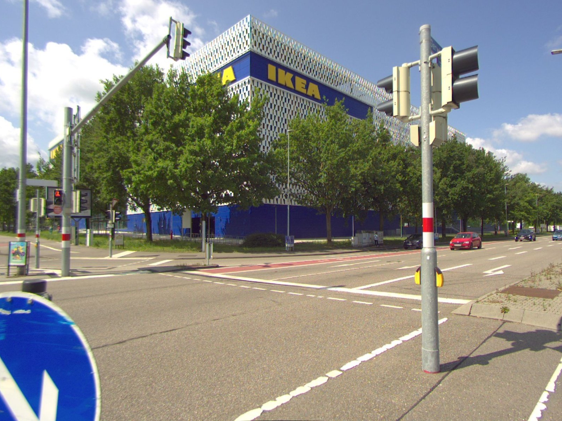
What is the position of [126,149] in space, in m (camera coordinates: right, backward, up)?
(-15.29, -34.58, 5.85)

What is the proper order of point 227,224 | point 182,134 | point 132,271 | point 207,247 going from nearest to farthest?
point 132,271
point 207,247
point 182,134
point 227,224

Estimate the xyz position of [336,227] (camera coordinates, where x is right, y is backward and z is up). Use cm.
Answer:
(955, -5897, -274)

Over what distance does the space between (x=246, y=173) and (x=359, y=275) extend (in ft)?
74.6

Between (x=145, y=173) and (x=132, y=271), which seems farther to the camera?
(x=145, y=173)

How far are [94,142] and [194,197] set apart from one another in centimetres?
1365

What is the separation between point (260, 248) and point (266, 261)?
402 inches

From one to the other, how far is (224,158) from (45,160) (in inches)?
2057

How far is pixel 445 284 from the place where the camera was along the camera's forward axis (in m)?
8.98

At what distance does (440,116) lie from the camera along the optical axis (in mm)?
3706

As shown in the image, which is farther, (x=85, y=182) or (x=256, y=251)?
(x=85, y=182)

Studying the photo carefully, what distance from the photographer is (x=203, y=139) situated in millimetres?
25398

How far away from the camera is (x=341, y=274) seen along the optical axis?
11.9 metres

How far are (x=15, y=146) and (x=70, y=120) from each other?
229cm

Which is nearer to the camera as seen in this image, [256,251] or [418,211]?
[418,211]

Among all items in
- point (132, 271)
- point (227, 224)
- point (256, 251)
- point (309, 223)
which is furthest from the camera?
point (309, 223)

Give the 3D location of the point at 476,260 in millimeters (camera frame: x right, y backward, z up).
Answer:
(8984, -15777, -2217)

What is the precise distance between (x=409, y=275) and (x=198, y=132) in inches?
812

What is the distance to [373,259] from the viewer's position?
17.8 meters

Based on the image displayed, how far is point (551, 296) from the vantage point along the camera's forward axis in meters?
6.29

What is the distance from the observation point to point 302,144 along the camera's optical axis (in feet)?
101

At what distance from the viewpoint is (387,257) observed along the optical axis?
63.1 feet

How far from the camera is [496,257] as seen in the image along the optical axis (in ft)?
55.8
